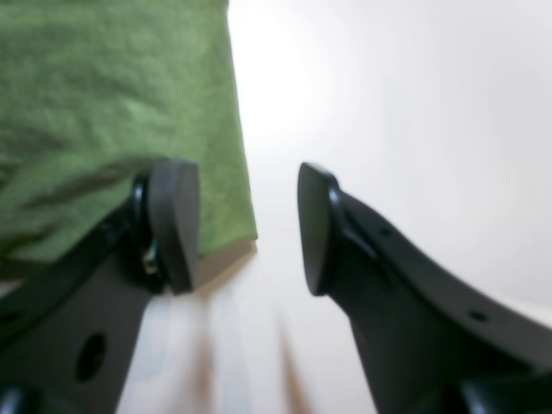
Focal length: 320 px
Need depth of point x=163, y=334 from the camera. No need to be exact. That's 18 centimeters.
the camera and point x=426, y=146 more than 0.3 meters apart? No.
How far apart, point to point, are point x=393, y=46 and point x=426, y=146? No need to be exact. Best guess: 7 centimeters.
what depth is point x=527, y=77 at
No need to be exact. Close to 23 centimeters.
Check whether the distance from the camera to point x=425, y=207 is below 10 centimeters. No.
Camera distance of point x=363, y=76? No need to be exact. Close to 22 centimeters.
